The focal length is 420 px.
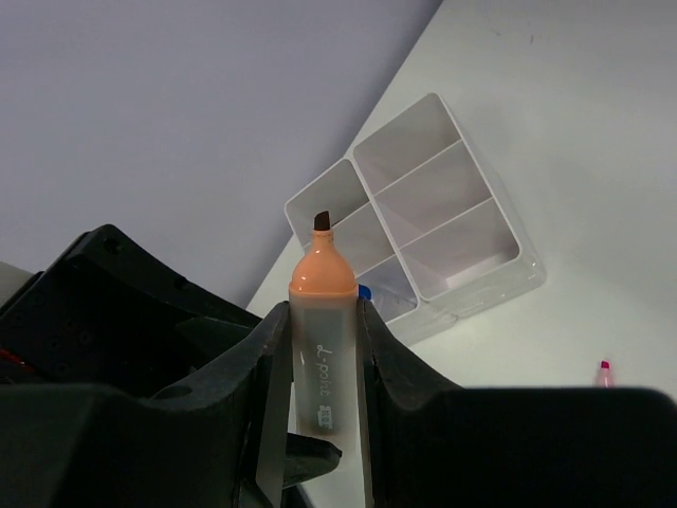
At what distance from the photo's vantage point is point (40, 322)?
5.79 inches

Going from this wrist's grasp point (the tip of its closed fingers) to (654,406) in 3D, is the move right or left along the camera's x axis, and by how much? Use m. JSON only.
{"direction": "right", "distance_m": 0.030}

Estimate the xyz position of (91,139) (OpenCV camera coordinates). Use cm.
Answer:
(-28.8, -13.6, 47.8)

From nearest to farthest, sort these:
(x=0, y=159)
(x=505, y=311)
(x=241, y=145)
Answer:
(x=505, y=311) → (x=0, y=159) → (x=241, y=145)

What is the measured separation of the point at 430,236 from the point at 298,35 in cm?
34.9

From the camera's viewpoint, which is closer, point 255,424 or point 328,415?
point 255,424

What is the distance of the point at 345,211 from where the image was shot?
454 millimetres

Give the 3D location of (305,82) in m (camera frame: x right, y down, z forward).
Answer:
(-0.049, -0.241, 0.573)

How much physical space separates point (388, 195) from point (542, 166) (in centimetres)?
15.9

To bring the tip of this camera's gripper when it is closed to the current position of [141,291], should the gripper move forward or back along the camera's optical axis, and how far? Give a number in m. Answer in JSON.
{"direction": "forward", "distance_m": 0.022}

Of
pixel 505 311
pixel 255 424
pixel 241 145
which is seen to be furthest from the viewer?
pixel 241 145

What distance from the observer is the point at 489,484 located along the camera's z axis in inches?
1.17

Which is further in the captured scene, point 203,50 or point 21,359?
point 203,50

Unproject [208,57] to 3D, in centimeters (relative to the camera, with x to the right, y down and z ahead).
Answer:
(-15.8, -24.0, 50.0)

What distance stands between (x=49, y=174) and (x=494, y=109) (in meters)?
0.512

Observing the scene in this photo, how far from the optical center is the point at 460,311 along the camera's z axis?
0.392m

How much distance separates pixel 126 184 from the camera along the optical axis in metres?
0.521

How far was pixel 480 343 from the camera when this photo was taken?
39.1cm

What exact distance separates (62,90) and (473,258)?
465 millimetres

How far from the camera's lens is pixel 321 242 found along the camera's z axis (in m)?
0.142

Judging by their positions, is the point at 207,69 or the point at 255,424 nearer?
the point at 255,424

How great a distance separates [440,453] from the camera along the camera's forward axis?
0.127ft

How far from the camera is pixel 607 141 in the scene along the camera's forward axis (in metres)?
0.373

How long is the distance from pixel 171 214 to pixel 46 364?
45.9cm

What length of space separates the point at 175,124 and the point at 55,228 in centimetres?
19.2

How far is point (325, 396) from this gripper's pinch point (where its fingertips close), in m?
0.031

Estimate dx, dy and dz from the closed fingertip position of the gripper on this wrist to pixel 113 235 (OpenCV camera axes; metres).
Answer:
(-0.092, -0.029, 0.028)
